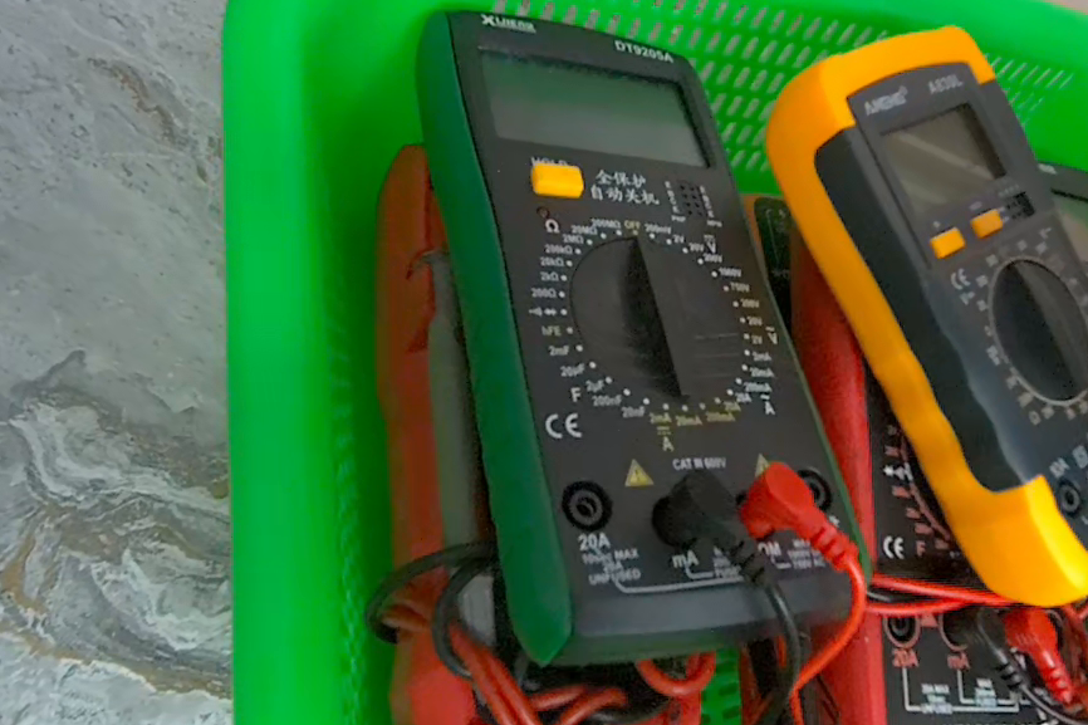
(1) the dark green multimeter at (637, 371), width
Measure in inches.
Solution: Around 3.1 in.
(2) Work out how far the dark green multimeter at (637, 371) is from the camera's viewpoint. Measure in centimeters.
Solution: Around 18.8 cm.
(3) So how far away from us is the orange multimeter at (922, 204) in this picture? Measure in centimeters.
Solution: Around 21.0 cm.
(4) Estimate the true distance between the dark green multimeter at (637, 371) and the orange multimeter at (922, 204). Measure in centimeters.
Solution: Around 8.3 cm.
